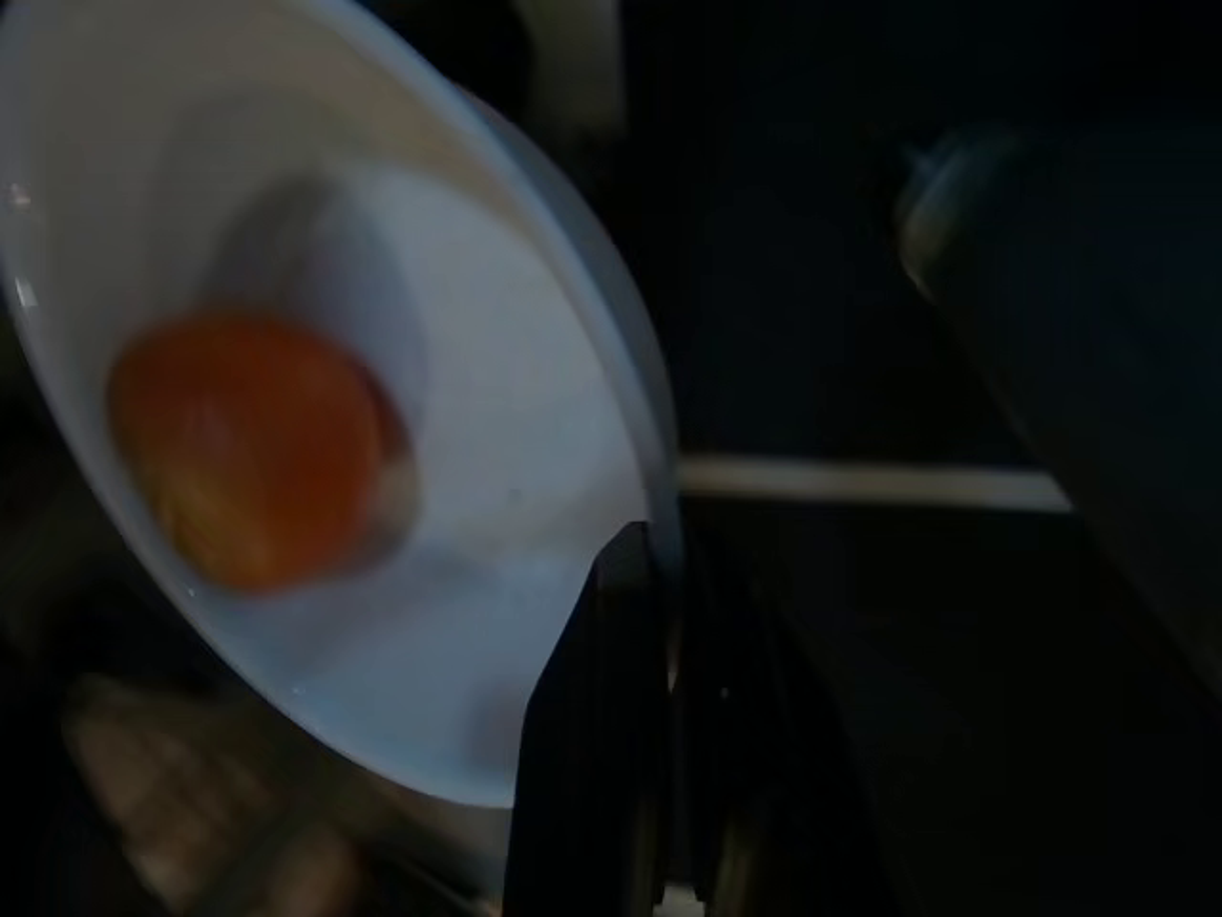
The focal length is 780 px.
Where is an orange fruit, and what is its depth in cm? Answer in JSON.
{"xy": [247, 447], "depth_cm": 14.1}
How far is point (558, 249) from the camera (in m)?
0.080
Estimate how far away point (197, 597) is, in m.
0.157
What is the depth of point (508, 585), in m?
0.154
